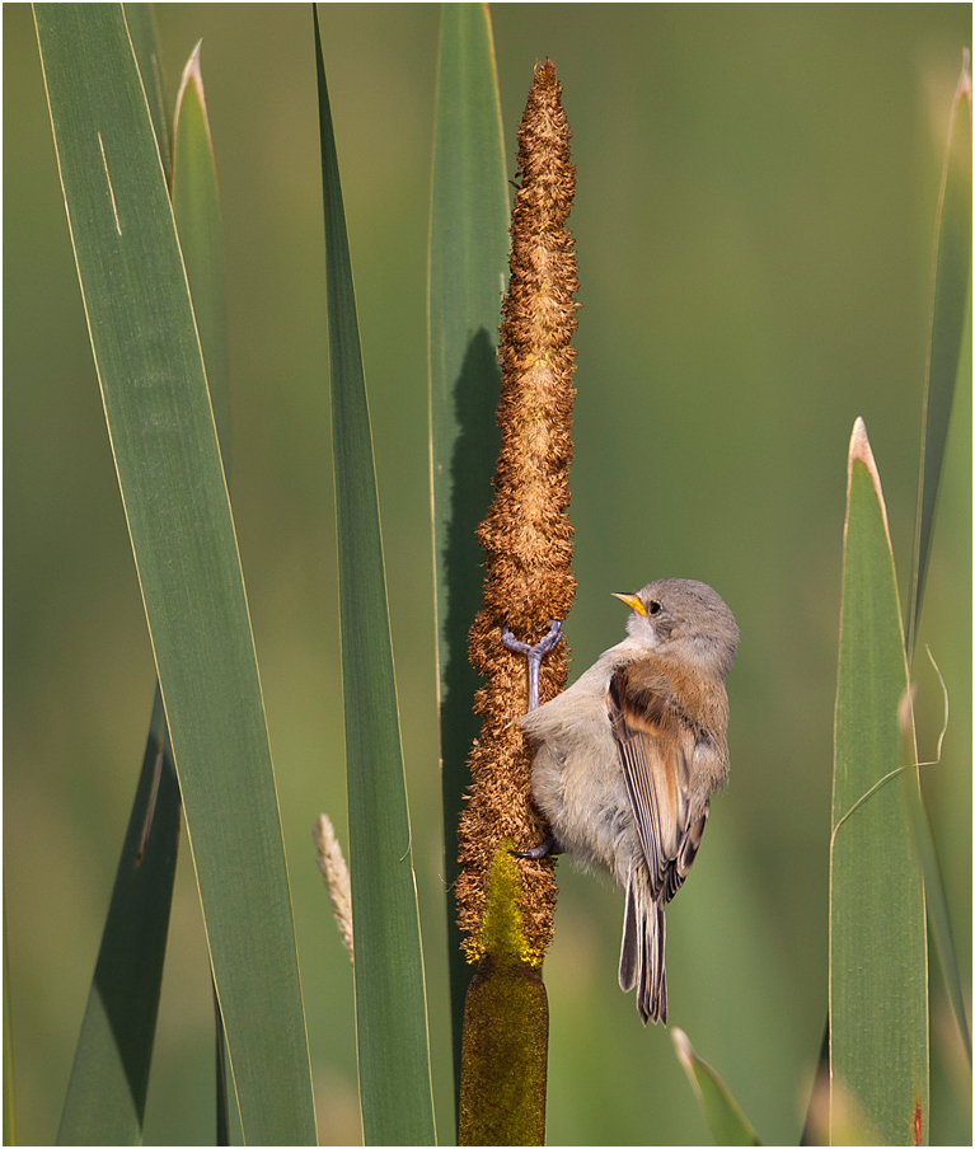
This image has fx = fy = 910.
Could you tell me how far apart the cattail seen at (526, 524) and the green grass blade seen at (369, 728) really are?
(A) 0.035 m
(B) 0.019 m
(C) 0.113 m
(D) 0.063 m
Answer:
D
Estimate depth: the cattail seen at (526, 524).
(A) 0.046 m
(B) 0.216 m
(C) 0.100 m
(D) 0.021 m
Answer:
B
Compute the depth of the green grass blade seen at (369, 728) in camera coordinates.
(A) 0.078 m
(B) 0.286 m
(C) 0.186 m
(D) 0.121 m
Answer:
C
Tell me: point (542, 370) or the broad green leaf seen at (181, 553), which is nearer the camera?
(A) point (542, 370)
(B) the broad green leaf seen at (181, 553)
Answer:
B
